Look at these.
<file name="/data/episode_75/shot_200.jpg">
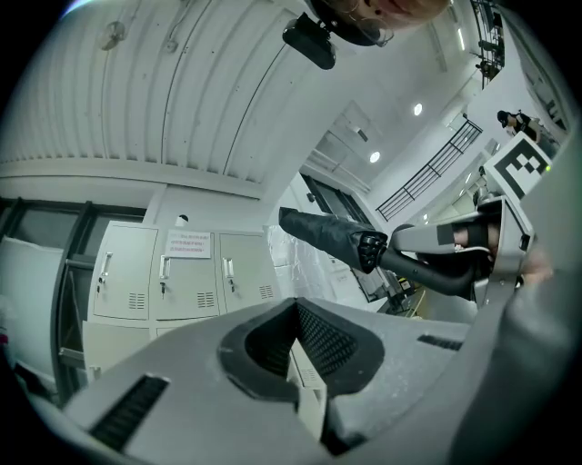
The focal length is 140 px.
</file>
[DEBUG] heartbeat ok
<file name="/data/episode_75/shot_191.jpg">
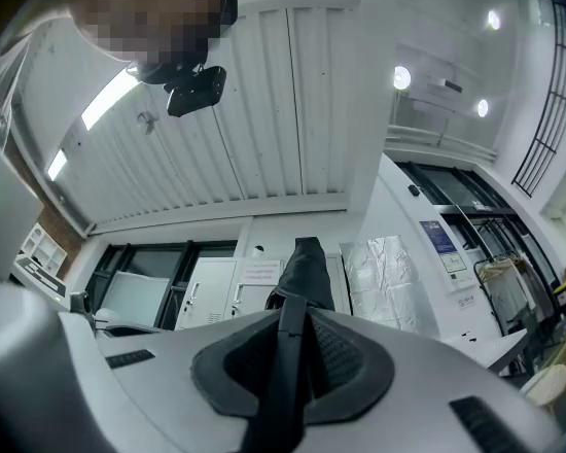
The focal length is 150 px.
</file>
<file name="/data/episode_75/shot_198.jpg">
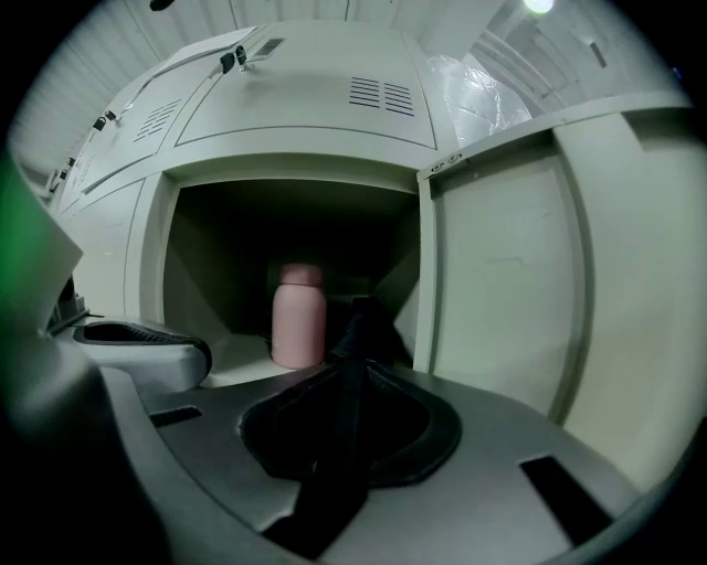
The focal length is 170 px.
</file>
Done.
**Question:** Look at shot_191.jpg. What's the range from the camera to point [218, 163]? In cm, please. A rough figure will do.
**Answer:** 156

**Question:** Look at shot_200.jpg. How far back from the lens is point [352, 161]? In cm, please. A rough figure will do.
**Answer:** 443

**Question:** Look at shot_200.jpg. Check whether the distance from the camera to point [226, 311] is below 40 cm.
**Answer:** No

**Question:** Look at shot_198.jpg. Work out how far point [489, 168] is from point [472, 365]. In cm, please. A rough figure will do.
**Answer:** 13

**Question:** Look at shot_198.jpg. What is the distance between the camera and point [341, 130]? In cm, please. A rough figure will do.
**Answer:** 11

